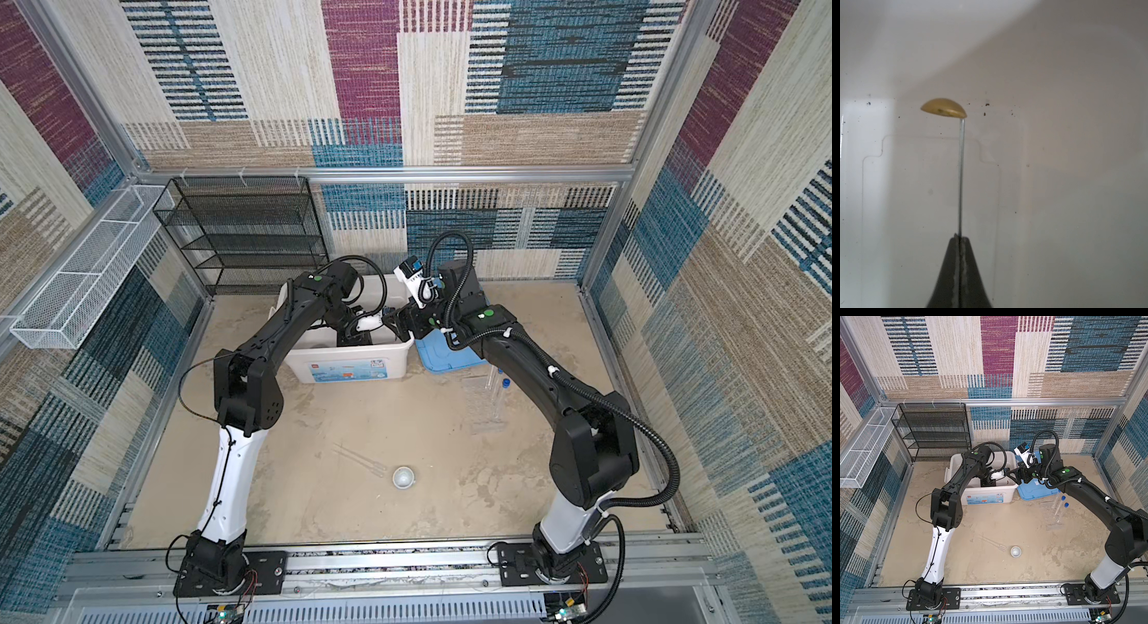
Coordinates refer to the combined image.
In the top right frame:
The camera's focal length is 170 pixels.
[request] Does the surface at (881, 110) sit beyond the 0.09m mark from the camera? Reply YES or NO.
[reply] YES
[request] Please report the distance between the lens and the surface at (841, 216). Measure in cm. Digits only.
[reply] 14.9
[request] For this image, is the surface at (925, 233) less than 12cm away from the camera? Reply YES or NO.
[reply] NO
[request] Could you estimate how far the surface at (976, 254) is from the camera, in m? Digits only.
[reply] 0.172
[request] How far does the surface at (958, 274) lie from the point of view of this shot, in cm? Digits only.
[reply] 6.7
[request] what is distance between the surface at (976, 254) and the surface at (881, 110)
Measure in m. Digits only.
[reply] 0.161
